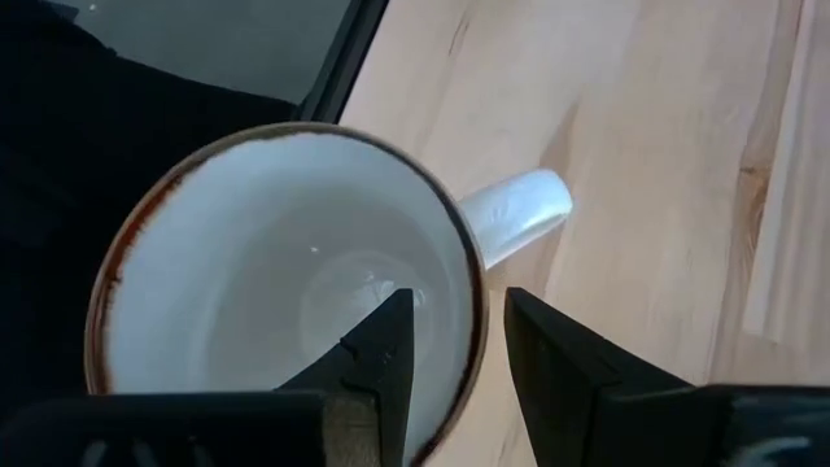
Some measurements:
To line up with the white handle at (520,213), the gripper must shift right.
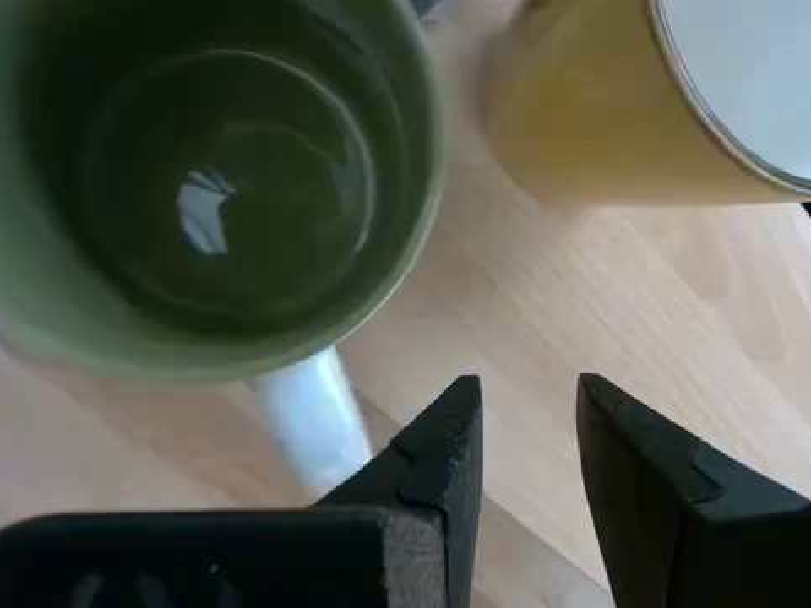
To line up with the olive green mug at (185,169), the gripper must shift left.
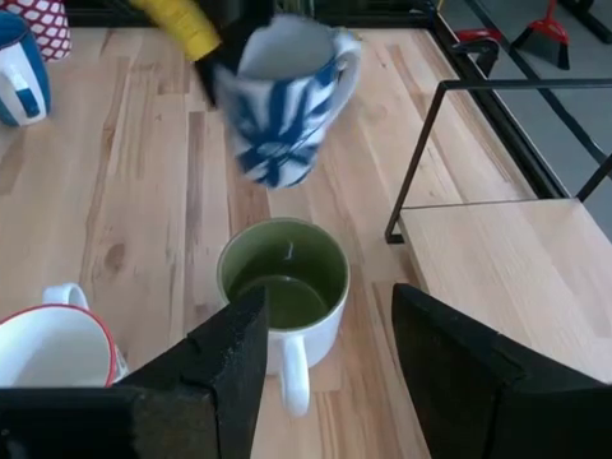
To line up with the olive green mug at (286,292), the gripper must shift left.
